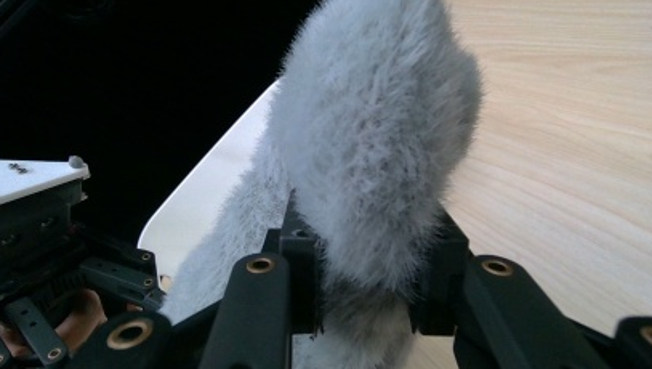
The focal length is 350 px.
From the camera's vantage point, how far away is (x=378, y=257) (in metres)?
0.077

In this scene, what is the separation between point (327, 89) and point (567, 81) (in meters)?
0.332

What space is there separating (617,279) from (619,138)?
0.112 metres

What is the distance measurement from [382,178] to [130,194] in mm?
968

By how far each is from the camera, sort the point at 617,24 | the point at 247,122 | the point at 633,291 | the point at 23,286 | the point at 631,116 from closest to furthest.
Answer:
the point at 23,286
the point at 633,291
the point at 631,116
the point at 617,24
the point at 247,122

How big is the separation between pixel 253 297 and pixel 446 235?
0.043 m

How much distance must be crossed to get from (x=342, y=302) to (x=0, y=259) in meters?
0.205

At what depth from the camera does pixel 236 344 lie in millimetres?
51

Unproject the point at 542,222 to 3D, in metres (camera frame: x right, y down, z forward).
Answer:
(0.164, 0.028, 0.264)

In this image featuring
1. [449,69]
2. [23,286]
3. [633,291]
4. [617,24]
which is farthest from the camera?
[617,24]

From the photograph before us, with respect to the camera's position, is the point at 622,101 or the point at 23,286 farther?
the point at 622,101

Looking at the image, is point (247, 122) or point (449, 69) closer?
point (449, 69)

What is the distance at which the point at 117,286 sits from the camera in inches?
8.29

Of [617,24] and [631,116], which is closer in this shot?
[631,116]

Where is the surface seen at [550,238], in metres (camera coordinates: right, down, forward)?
(0.164, 0.039, 0.255)

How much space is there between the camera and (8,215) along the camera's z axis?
180mm

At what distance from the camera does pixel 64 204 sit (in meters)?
0.206

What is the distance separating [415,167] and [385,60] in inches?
0.89

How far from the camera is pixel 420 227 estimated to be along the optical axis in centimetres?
7.5

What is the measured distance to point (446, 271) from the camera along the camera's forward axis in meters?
0.075

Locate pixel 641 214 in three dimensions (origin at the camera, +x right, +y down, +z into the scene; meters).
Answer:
(0.210, 0.020, 0.232)

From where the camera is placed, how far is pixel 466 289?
70 millimetres

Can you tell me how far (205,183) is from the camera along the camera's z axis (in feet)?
1.414
